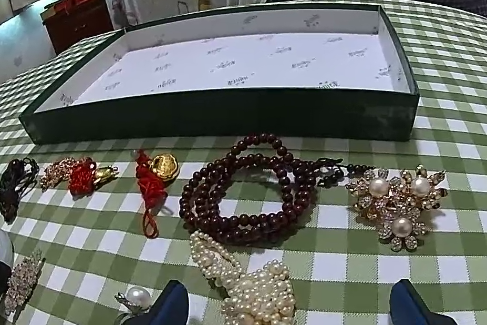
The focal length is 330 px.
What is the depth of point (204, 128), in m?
0.207
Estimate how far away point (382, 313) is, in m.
0.123
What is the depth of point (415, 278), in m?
0.132
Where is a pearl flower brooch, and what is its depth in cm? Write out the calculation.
Location: (393, 205)
Edges: (395, 176), (401, 249)
Apparent size = √((401 - 395)² + (249 - 176)²) = 73 px
True size ≈ 3.4 cm
Distance from the camera = focal length × true size / apparent size = 330 × 3.4 / 73 = 15.4 cm
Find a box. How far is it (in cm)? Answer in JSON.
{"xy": [326, 70], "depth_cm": 26.3}
